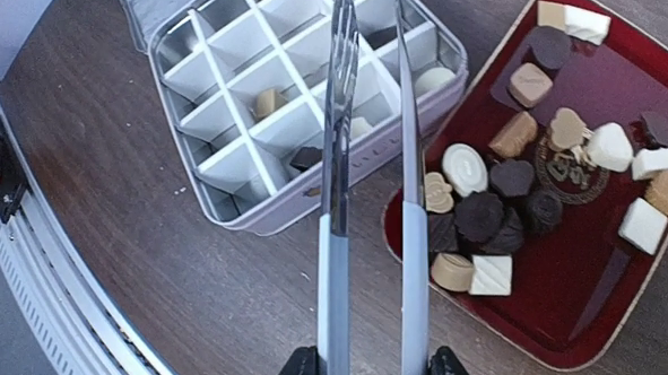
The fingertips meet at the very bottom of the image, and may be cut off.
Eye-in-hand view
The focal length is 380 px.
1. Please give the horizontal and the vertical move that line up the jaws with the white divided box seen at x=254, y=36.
0.084 meters left, 0.063 meters up
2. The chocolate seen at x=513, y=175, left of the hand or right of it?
right
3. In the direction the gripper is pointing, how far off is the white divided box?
0.216 meters
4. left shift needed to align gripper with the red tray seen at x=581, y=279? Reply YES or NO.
NO
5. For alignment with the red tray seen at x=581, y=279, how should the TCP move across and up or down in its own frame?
0.136 meters right, 0.069 meters down
